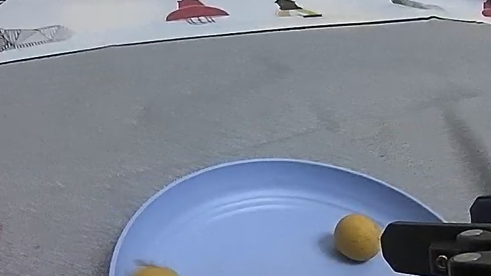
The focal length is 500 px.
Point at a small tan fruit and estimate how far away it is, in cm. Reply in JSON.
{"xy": [356, 235], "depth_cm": 27.5}
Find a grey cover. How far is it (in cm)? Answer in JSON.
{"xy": [452, 111], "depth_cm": 46.6}
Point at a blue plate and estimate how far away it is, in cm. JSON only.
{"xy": [246, 231], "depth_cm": 28.9}
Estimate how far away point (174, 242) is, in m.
0.270
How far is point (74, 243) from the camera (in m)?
0.270
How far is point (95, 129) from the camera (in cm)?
36.5
